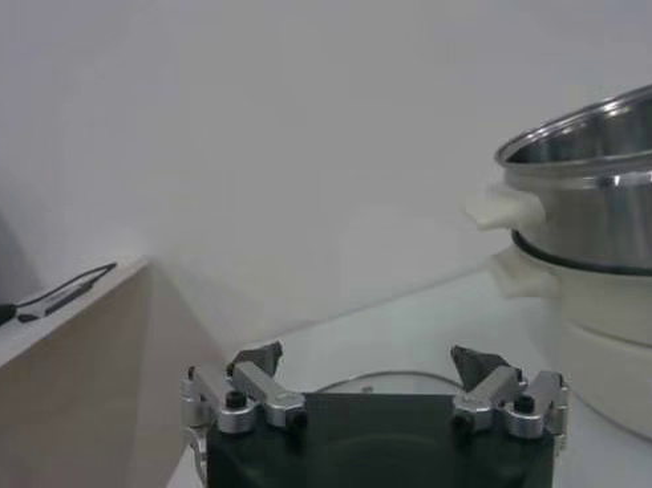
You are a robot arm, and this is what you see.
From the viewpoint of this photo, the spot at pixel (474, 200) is 35.6 cm away.
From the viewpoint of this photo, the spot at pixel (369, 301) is 72.0 cm away.
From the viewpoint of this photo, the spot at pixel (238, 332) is 75.8 cm away.
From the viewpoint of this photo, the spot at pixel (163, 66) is 65.3 cm away.
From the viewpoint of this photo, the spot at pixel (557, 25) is 59.2 cm away.
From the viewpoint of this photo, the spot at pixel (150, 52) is 64.9 cm away.
